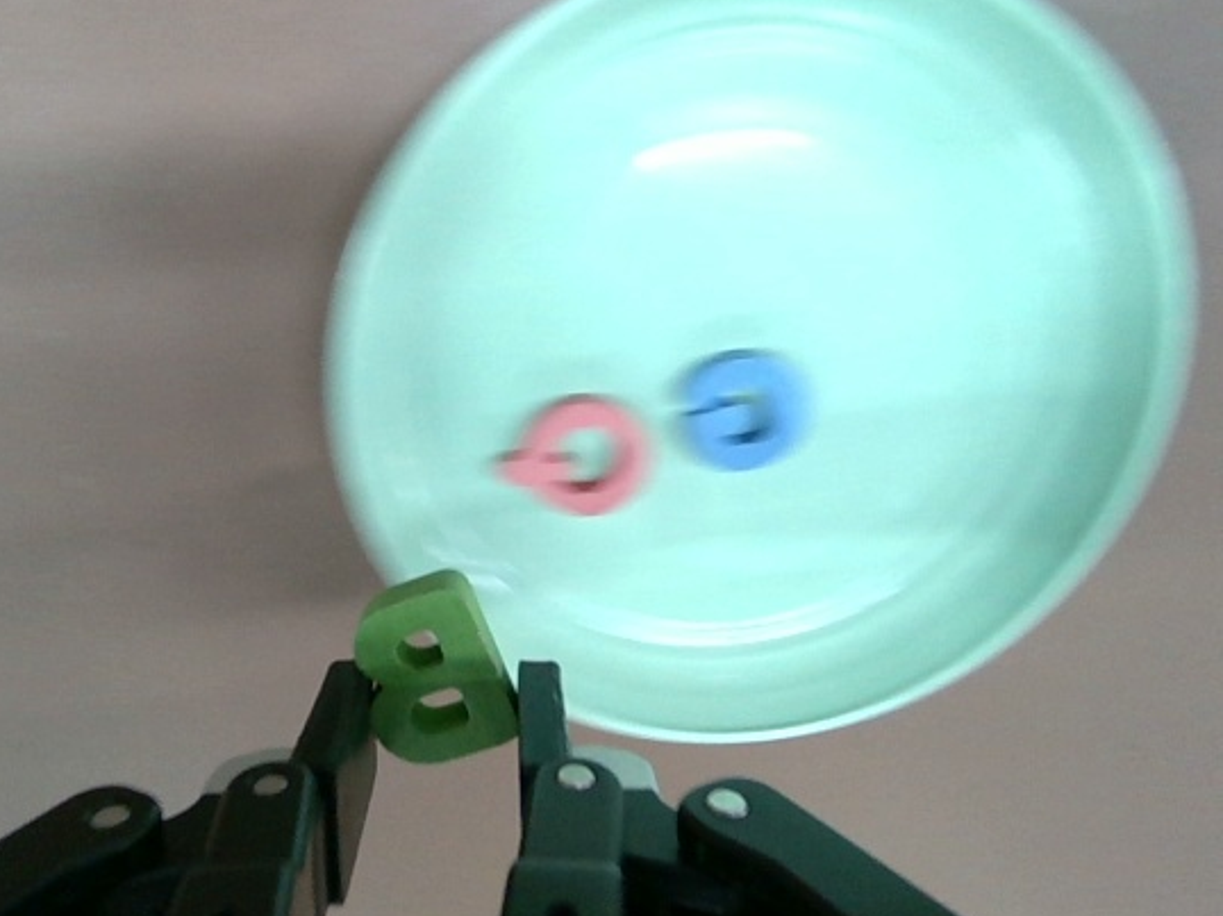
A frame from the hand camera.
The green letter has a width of 0.8 inches.
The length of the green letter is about 1.2 inches.
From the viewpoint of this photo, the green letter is 5.8 inches away.
